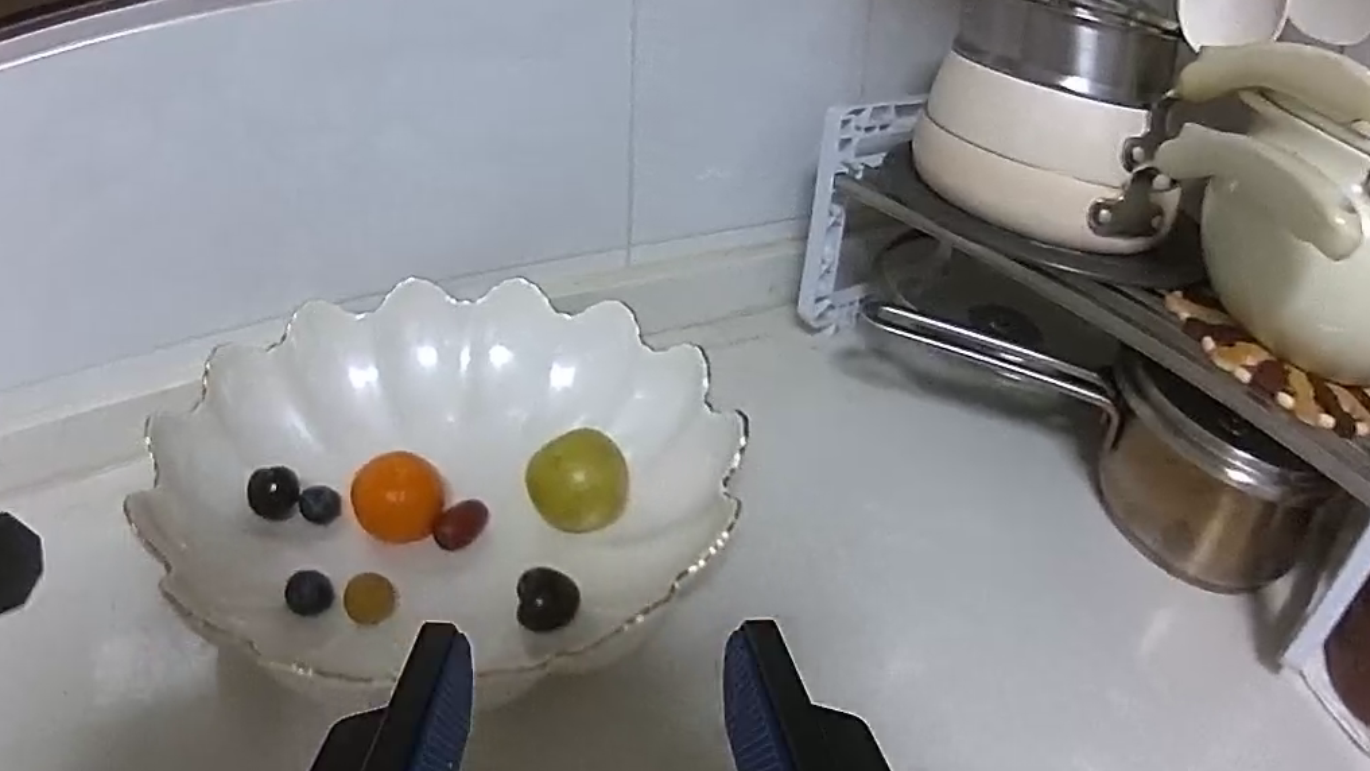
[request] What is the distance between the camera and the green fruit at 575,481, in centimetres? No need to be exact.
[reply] ~38 centimetres
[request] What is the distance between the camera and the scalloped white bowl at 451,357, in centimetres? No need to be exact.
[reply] ~47 centimetres
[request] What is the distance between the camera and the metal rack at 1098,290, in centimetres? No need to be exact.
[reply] ~38 centimetres
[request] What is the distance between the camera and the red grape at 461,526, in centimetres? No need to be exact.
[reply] ~39 centimetres
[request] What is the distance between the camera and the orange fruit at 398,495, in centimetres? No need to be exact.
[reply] ~38 centimetres
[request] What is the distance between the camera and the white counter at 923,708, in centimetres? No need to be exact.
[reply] ~33 centimetres
